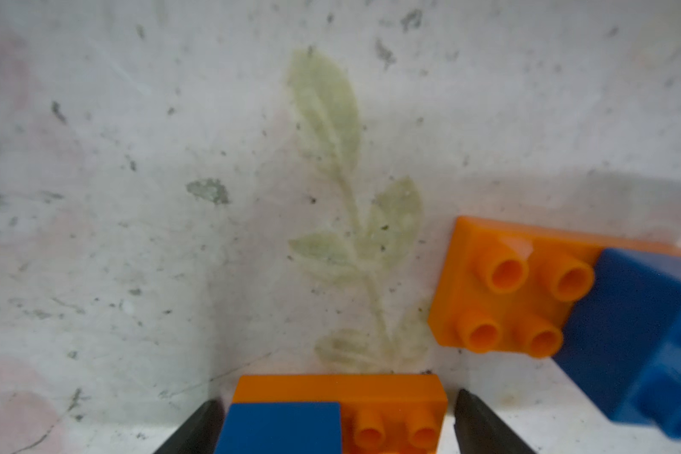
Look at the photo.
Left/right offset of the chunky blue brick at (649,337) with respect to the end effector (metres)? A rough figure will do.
Best guess: 0.06 metres right.
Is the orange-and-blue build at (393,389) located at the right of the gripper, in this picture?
yep
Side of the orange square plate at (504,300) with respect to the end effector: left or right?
Right.
